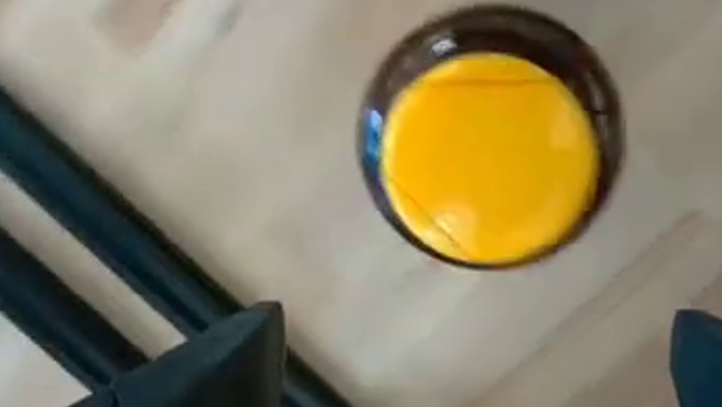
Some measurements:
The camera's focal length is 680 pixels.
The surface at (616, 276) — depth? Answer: 28.0 cm
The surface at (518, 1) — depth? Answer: 26.5 cm
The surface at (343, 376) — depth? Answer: 31.7 cm
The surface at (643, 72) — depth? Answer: 26.1 cm
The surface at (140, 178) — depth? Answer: 31.5 cm
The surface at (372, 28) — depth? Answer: 27.9 cm
